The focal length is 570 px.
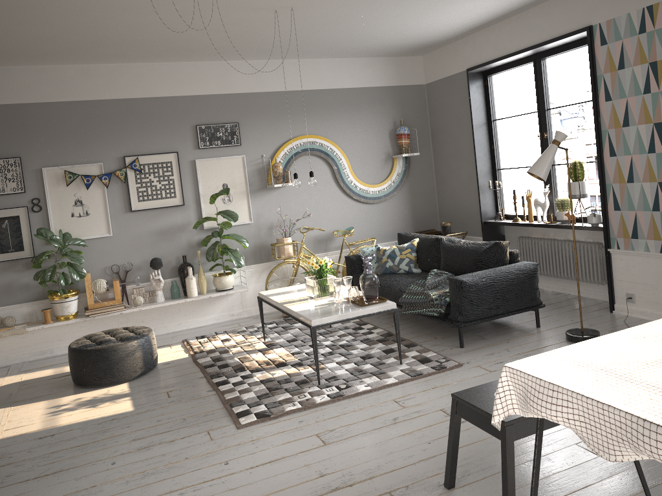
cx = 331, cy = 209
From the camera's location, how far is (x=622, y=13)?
191 inches

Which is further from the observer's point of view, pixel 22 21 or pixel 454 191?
pixel 454 191

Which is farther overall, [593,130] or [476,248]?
[593,130]

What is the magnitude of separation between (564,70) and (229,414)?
46.7 metres

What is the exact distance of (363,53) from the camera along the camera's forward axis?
7.09 meters

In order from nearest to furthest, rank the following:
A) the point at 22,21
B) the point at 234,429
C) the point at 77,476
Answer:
the point at 77,476 → the point at 234,429 → the point at 22,21

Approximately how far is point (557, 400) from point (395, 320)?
103 inches

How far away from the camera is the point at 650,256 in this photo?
486 centimetres

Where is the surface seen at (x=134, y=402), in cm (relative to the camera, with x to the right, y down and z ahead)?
(-149, 147, 433)

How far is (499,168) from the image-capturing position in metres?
6.86

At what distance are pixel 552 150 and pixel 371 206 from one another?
124 inches

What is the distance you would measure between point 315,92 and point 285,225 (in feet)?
5.54

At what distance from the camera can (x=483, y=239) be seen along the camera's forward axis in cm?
690

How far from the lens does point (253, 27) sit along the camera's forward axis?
5338 mm

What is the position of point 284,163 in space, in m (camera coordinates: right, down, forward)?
(-0.56, -0.55, 6.88)

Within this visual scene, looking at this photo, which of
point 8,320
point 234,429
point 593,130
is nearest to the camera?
point 234,429

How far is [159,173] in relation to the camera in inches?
250

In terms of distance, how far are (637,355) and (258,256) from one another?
5147 millimetres

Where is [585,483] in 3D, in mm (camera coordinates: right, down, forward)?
(1177, 1272, 2647)

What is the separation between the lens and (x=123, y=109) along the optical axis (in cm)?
620

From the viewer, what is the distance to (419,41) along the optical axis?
671 cm

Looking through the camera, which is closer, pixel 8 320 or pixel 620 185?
pixel 620 185

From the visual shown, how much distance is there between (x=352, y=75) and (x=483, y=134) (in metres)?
1.80
